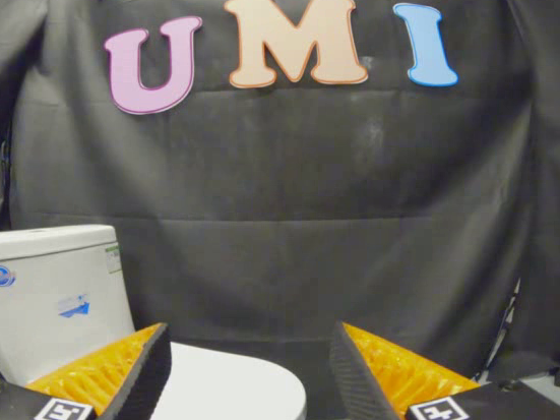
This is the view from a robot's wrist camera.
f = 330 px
| closer to camera (the spot at pixel 431,200 vs the spot at pixel 65,243) | spot at pixel 65,243 |
| 3D dist the spot at pixel 176,49 to the spot at pixel 519,212 (millimeters) | 1041 |
| the spot at pixel 264,300 depth (millimeters) | 808 |
| the spot at pixel 519,212 camera depth (millimeters) | 758 |
| camera depth of the spot at pixel 362,194 (millimeters) | 772 |
